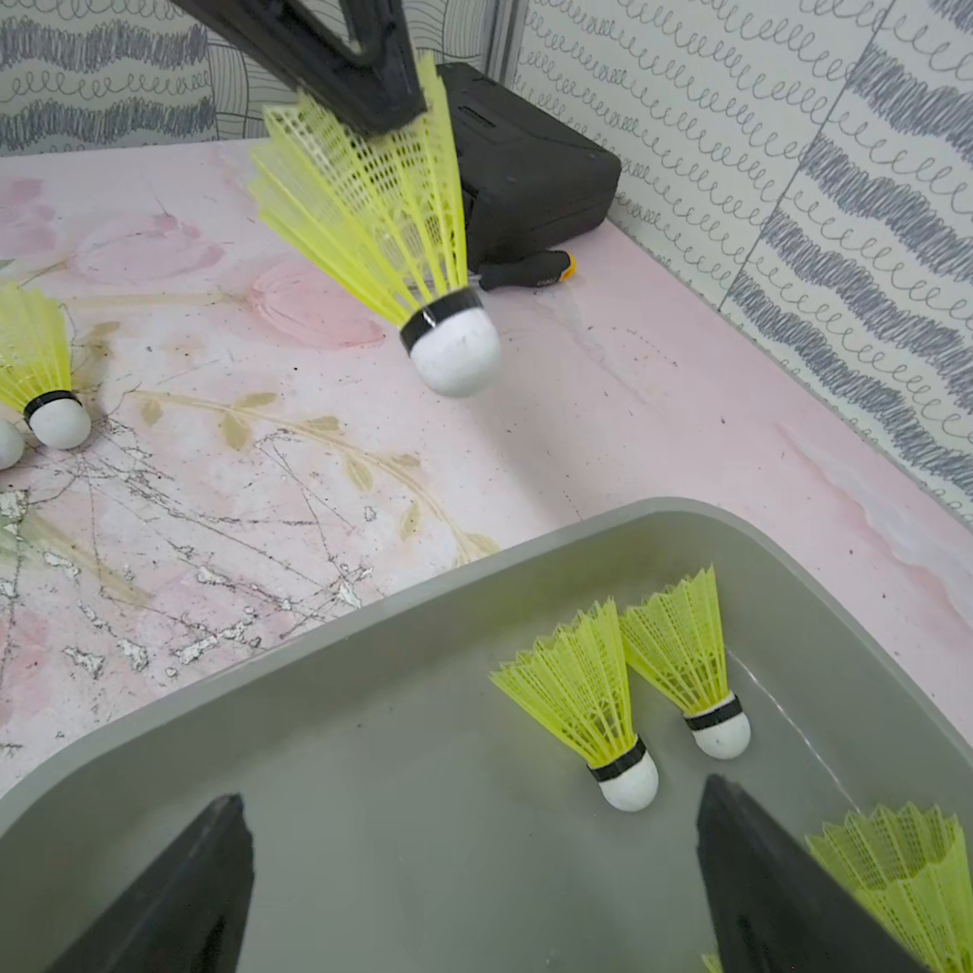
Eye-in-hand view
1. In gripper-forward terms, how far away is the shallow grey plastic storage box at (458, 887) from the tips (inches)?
Roughly 2.9 in.
